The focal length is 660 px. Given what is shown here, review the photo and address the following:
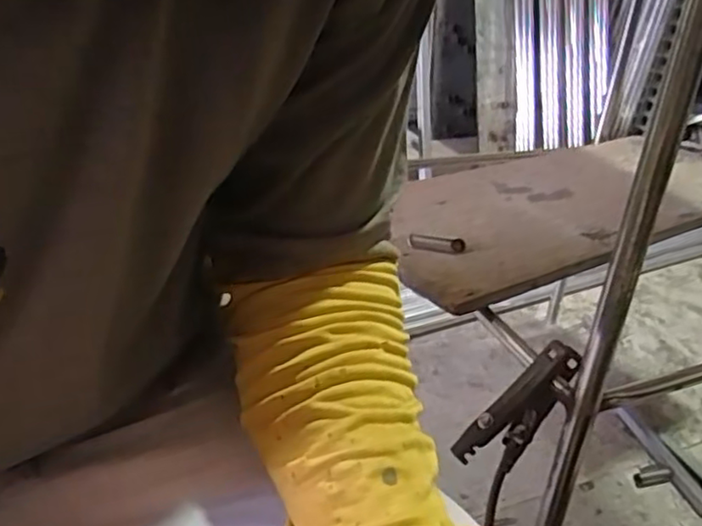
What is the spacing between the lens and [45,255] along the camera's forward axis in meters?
0.240

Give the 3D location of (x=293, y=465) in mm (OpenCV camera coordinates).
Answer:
(-27, 93, 302)

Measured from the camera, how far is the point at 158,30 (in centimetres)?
21.9

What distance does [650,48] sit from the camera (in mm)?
2480

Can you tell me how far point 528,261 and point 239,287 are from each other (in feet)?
1.736

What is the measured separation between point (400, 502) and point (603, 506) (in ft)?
3.089

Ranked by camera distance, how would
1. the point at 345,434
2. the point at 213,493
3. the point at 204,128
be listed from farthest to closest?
1. the point at 213,493
2. the point at 345,434
3. the point at 204,128

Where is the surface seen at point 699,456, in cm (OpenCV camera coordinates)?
(62.7, 34.8, 121.2)

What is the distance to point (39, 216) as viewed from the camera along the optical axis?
0.751 ft

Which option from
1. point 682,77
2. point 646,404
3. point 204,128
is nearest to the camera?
point 204,128

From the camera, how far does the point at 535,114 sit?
2472mm

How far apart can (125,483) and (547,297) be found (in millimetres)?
1405

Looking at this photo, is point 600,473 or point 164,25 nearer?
point 164,25

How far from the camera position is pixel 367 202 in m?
0.354

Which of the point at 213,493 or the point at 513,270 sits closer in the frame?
the point at 213,493

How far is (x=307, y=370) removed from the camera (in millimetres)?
325

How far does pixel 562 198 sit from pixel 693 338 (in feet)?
2.634

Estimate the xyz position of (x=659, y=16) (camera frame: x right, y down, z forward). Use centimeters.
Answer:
(114.8, -92.0, 250.0)

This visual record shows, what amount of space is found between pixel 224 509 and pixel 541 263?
1.935 ft

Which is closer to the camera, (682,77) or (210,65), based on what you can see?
(210,65)

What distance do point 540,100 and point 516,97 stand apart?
0.087 metres

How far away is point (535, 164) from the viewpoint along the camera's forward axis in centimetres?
117.1

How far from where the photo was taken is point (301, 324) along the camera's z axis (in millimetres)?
340
